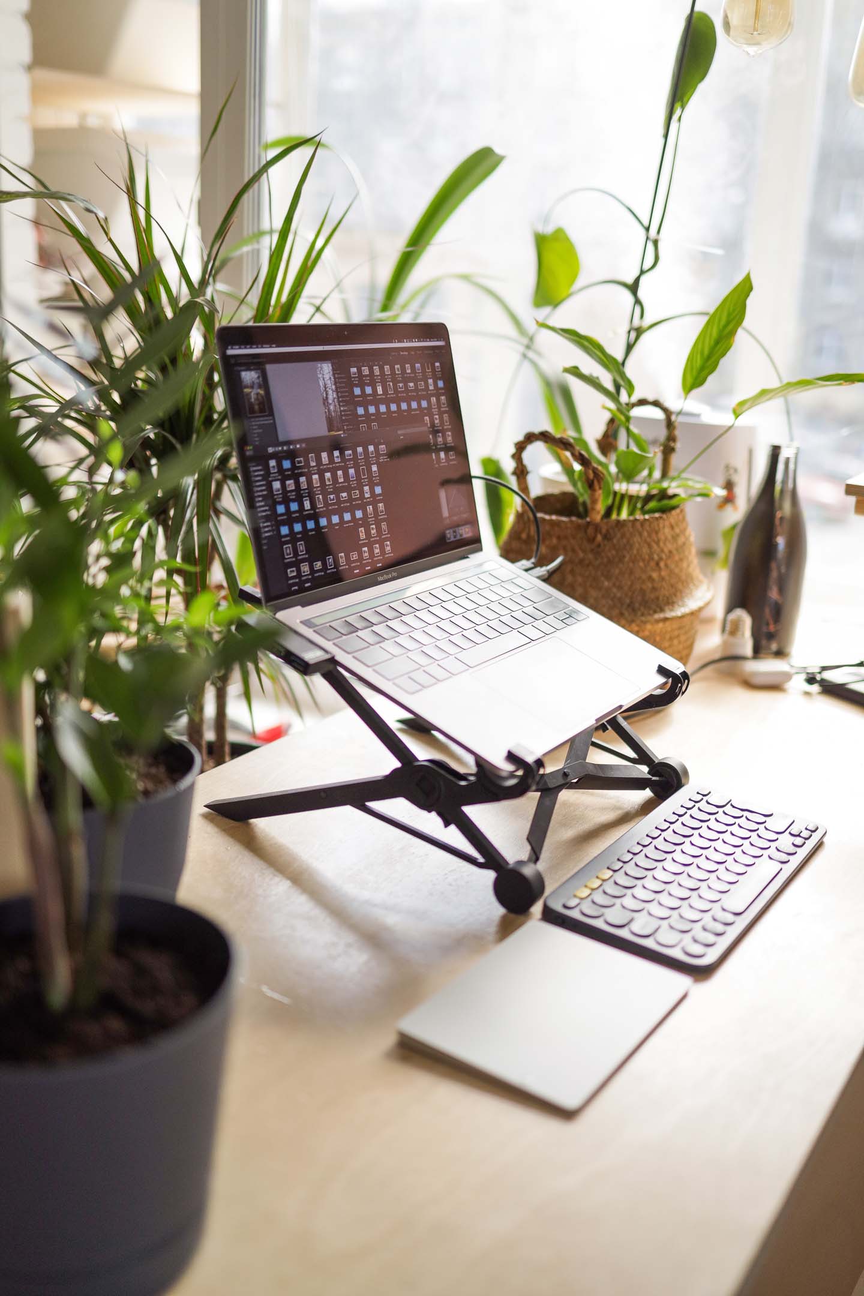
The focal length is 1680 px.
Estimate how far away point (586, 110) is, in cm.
193.5
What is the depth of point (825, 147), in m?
1.795
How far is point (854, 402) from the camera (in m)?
1.852
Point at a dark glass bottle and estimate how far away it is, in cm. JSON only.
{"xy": [772, 556], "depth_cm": 159.3}
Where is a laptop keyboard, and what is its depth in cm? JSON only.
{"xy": [449, 626], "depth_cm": 121.1}
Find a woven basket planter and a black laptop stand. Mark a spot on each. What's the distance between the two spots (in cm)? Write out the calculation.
Woven basket planter: at (615, 560), depth: about 145.1 cm
Black laptop stand: at (470, 784), depth: about 109.5 cm
Offset in the image plane: about 21.2 cm
Depth offset = 145.1 - 109.5 = 35.6 cm
Total distance = sqrt(offset in the image plane^2 + depth offset^2) = sqrt(21.2^2 + 35.6^2) = 41.4 cm
